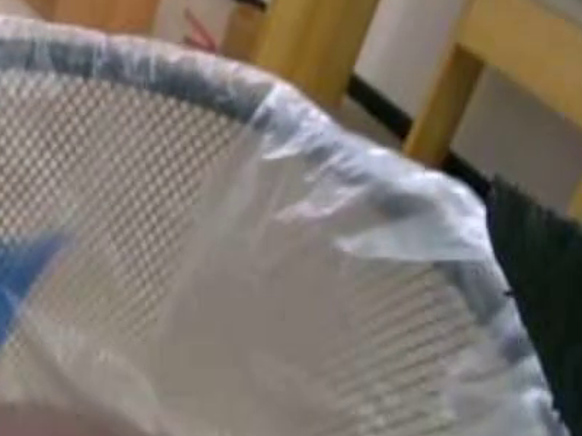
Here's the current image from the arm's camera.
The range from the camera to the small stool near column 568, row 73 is 144.5 centimeters.
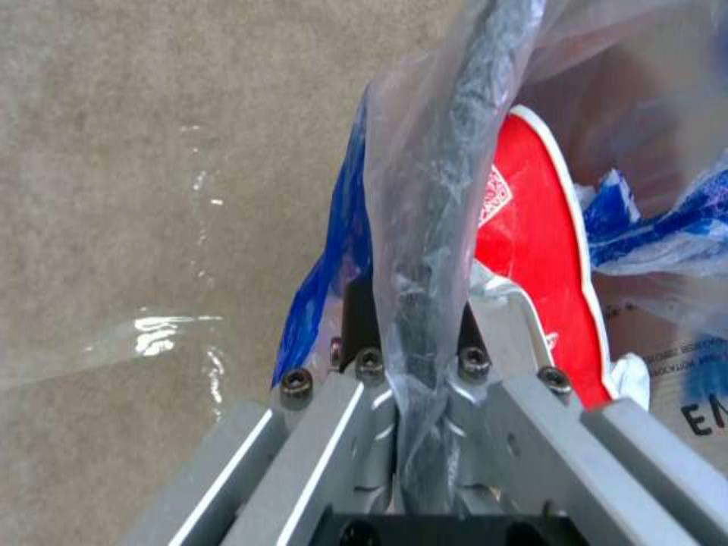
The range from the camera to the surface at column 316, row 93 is 48.2 centimeters.
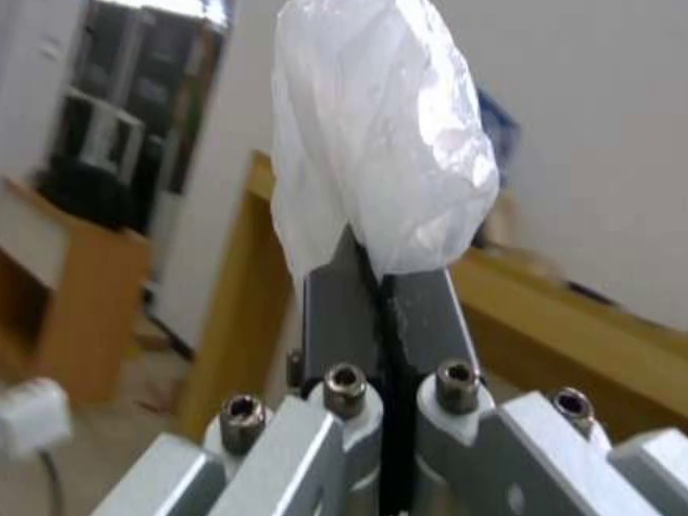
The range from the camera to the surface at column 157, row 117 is 314.9 centimeters.
